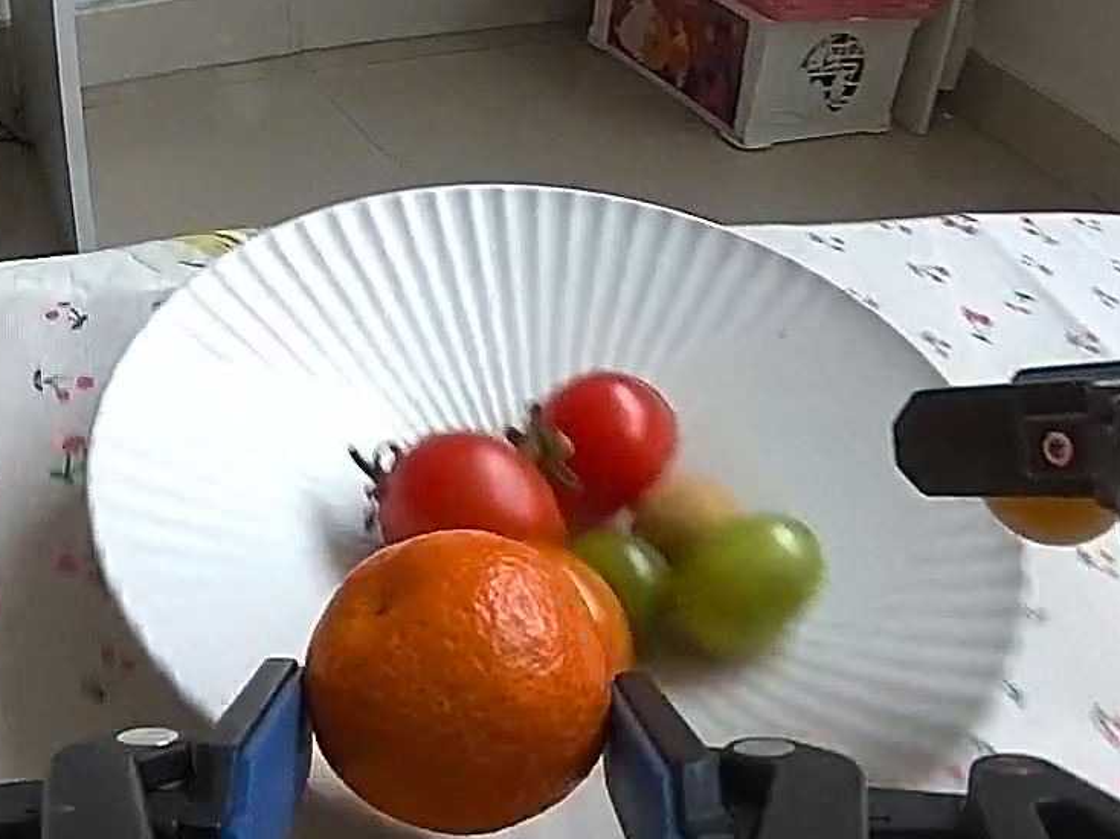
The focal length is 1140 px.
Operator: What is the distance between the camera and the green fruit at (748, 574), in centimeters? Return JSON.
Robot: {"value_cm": 22.9}
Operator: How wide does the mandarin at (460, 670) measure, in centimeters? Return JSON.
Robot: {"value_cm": 3.8}
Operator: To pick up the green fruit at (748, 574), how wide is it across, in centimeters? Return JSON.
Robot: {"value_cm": 3.4}
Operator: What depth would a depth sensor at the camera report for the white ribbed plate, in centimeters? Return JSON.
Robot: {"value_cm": 30.1}
